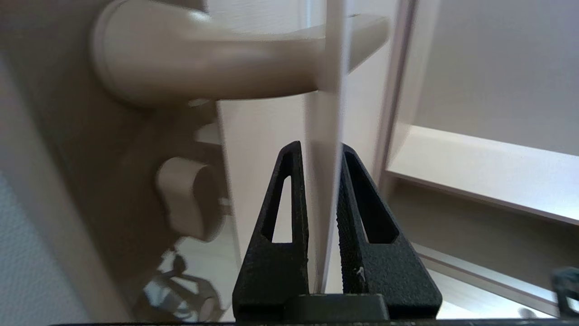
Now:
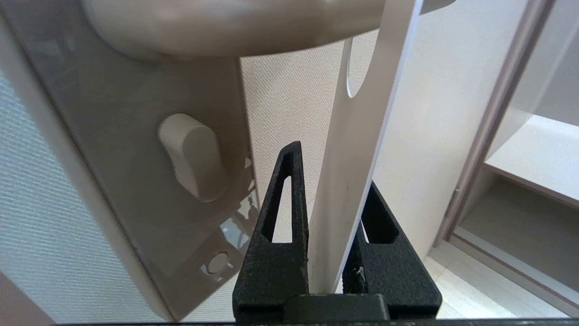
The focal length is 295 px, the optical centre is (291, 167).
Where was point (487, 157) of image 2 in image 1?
[387, 165]
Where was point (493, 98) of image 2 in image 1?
[385, 115]
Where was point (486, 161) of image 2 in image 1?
[387, 168]
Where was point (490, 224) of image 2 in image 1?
[400, 222]
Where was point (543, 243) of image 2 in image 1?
[441, 228]
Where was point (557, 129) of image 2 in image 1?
[431, 135]
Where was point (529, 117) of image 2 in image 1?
[409, 128]
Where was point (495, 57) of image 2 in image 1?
[381, 82]
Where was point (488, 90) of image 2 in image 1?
[380, 109]
